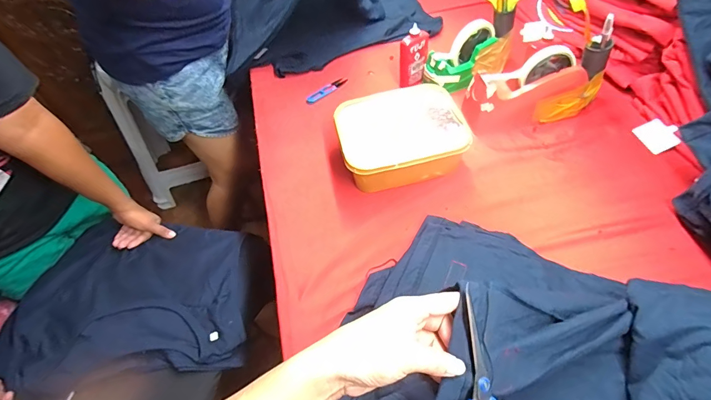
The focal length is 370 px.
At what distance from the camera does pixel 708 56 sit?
1.636ft

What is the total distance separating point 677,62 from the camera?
0.563m

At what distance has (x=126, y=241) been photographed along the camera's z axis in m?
0.783

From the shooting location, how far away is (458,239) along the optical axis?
1.687ft

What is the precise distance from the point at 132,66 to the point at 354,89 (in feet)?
1.676

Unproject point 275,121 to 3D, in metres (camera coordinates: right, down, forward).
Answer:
(-0.158, -0.155, 0.733)

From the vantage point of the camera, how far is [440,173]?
23.65 inches

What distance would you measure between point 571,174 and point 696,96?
7.88 inches

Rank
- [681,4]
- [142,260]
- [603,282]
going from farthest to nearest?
1. [142,260]
2. [681,4]
3. [603,282]

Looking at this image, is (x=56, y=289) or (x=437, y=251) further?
(x=56, y=289)

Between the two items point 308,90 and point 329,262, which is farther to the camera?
point 308,90

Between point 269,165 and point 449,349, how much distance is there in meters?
0.448

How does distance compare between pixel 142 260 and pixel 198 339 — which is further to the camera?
pixel 142 260

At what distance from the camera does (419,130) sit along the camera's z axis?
591 millimetres

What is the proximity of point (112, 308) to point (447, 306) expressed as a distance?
658 mm

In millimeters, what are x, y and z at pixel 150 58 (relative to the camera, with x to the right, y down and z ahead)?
(-470, -325, 853)

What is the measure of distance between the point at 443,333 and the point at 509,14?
629mm

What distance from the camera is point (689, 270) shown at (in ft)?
1.553

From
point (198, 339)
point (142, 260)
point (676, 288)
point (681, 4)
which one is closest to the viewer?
point (676, 288)

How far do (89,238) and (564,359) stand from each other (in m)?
0.895

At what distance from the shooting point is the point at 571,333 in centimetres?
36.0

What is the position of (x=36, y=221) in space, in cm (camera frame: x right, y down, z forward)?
(-60.4, 4.2, 70.5)

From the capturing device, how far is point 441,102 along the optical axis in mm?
624
